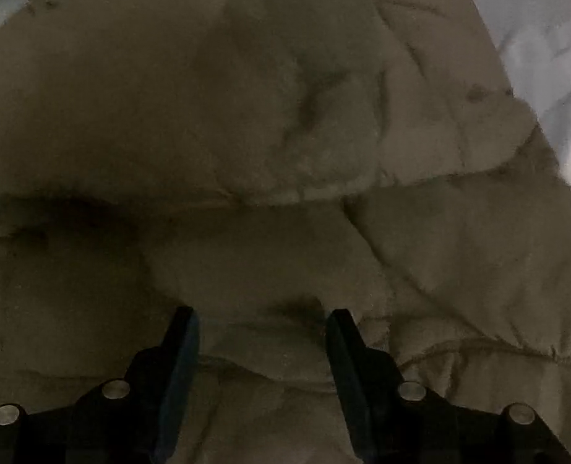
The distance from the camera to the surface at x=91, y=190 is 138 mm.
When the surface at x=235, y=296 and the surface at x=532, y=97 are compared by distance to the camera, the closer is the surface at x=235, y=296.
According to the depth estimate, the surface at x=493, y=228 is 142 mm from the camera.
